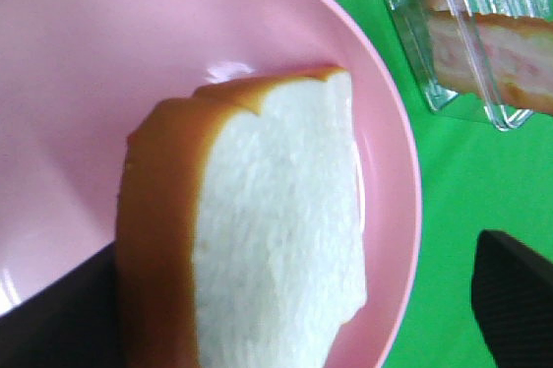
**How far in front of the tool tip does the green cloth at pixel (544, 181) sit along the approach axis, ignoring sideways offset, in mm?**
198 mm

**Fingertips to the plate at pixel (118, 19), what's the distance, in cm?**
11 cm

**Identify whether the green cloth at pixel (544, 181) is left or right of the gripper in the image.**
right

